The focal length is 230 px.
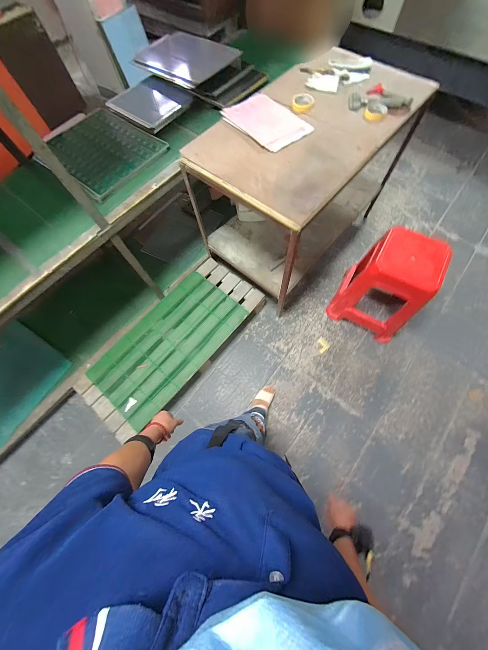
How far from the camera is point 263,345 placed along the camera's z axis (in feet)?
4.829

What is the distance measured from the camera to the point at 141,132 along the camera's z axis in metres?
1.090

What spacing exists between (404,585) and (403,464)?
0.488 metres

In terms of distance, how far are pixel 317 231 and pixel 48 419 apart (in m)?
1.981

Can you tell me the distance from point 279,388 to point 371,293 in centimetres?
85.5

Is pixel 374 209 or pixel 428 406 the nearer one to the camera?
pixel 428 406

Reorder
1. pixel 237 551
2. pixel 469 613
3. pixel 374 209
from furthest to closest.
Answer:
1. pixel 374 209
2. pixel 469 613
3. pixel 237 551

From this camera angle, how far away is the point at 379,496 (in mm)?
1151

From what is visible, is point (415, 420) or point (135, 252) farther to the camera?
point (135, 252)

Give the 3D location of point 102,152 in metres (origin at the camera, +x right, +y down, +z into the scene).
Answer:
(-0.637, -0.774, 1.043)

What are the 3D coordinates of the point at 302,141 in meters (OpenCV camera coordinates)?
(0.244, -0.770, 0.975)

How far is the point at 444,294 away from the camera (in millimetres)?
1554

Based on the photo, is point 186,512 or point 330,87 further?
point 330,87

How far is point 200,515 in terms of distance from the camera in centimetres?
20.9

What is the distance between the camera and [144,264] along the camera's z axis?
1774mm

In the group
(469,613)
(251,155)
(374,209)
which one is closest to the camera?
(251,155)

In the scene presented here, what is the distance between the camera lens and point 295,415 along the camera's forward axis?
4.315 ft

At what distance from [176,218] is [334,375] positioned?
1.588 metres

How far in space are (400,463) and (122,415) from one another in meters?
1.481

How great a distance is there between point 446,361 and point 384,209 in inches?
49.83

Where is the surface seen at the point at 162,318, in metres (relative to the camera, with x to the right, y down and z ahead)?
(-0.494, -0.038, 1.402)

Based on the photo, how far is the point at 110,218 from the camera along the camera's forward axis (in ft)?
3.015

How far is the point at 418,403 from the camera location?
1305mm
